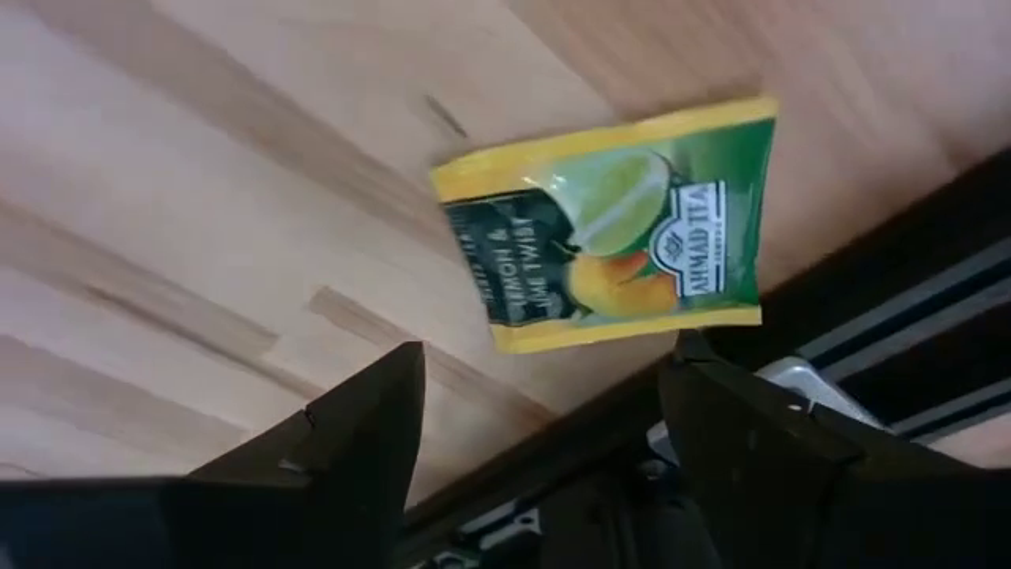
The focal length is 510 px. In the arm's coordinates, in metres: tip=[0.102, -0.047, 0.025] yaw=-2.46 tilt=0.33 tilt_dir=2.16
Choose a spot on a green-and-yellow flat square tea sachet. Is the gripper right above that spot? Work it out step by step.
Green-and-yellow flat square tea sachet: pixel (620, 225)
Going straight down, the gripper lands at: (547, 265)
Gap right in the picture ≈ 0.017 m
Gap up in the picture ≈ 0.013 m
Picture right, in the arm's axes = (cos(yaw), sin(yaw)) = (cos(-2.46), sin(-2.46)) = (-0.777, -0.630)
Picture up, in the arm's axes = (-sin(yaw), cos(yaw)) = (0.630, -0.777)
Move = gap right * picture right + gap up * picture up = 0.017 * (-0.777, -0.630) + 0.013 * (0.630, -0.777) = (-0.005, -0.021) m
New position = tip + move = (0.102, -0.047) + (-0.005, -0.021) = (0.097, -0.068) m
Length of the move = sqrt((-0.005)^2 + (-0.021)^2) = 0.022 m
Lined up (within 0.02 m)? 0.022 >= 0.02, so no
